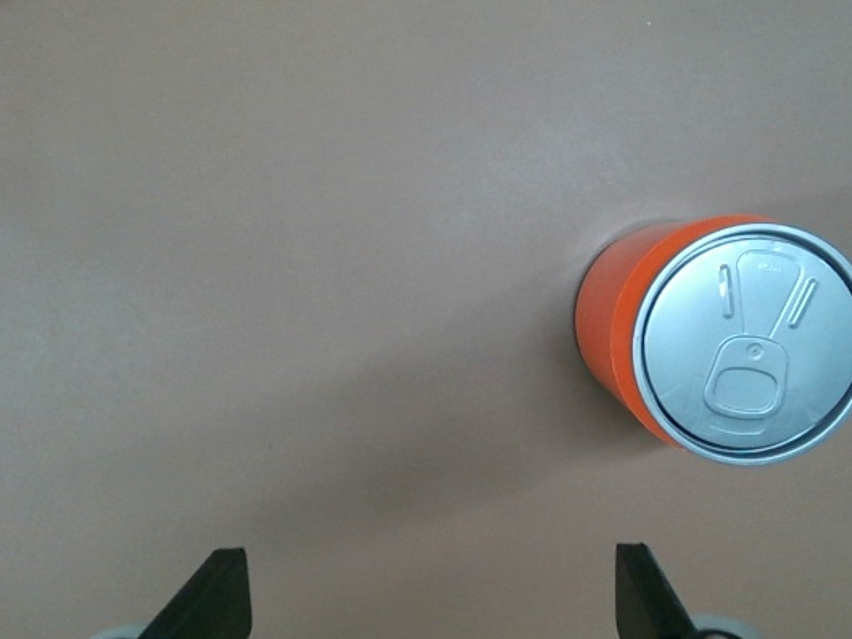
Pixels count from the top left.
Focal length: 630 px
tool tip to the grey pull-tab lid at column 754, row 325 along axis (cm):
26
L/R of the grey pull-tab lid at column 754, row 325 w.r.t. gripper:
right
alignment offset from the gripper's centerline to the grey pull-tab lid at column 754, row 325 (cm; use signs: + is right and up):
(20, 3)
